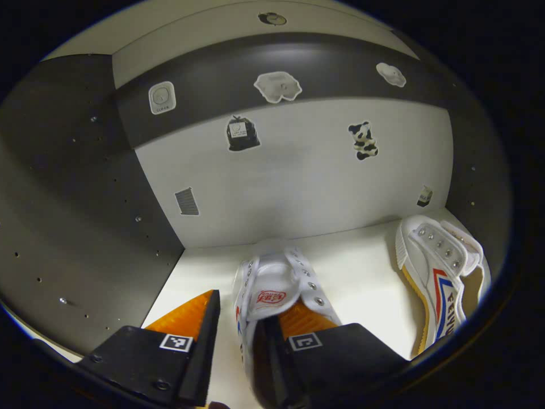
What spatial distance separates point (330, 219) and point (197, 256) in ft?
0.714

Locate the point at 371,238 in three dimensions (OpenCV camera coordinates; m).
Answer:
(0.158, 0.059, 0.251)

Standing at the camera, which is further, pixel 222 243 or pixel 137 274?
pixel 222 243

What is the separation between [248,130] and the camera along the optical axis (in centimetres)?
18.0

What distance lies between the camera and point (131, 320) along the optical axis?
0.117 metres

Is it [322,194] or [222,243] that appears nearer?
[322,194]

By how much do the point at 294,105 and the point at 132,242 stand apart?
25.4 centimetres

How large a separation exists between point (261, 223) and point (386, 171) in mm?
195

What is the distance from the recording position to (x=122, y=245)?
5.64 inches

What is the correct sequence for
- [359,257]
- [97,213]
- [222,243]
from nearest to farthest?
1. [97,213]
2. [359,257]
3. [222,243]

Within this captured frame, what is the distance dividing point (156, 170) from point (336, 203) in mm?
246

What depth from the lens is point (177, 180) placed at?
0.209 metres

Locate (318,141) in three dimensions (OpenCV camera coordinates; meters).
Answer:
(0.054, -0.079, 0.189)

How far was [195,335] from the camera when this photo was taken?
2.59 inches

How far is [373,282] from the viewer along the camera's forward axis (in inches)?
7.21

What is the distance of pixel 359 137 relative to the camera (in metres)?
0.186

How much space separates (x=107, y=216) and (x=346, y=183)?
28.2 centimetres

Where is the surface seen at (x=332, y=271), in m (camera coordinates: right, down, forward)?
(0.082, 0.098, 0.216)

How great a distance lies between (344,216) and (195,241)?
236mm

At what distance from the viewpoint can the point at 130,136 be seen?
165mm

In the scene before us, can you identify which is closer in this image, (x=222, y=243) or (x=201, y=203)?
(x=201, y=203)

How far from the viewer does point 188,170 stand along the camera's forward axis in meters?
0.202

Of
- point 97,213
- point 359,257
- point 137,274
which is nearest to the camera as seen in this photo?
point 97,213
